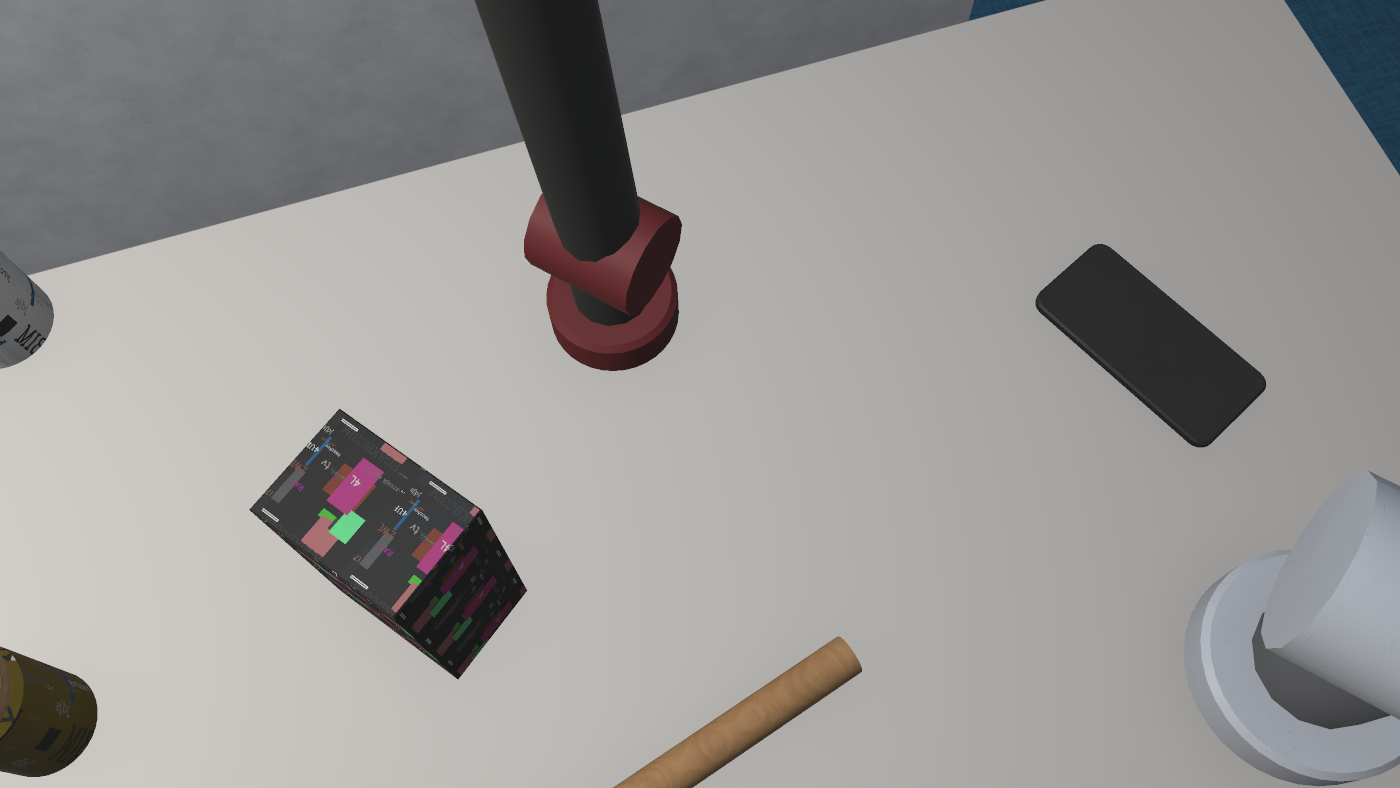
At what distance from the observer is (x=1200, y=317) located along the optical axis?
820 millimetres

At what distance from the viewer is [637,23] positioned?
1.33 meters

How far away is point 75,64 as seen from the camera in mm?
1137

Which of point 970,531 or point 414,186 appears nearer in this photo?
point 970,531

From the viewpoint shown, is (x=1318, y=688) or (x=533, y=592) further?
(x=533, y=592)

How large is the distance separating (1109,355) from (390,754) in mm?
520

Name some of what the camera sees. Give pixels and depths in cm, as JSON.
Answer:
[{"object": "phone", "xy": [1151, 345], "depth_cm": 80.2}]

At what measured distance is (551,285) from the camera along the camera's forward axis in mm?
794

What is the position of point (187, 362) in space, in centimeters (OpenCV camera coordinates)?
(-34.5, -2.1, 81.2)

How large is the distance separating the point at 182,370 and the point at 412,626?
31.7 cm

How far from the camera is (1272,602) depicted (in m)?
0.64

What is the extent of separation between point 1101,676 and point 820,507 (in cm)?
19.6

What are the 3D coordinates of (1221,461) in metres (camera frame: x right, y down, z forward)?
(0.336, 0.044, 0.778)

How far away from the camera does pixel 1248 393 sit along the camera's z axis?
78.8cm

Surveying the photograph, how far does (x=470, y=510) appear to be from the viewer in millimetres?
598

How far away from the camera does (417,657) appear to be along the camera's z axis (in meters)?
0.73

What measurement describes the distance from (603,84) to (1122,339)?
16.63 inches

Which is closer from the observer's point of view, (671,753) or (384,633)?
(671,753)
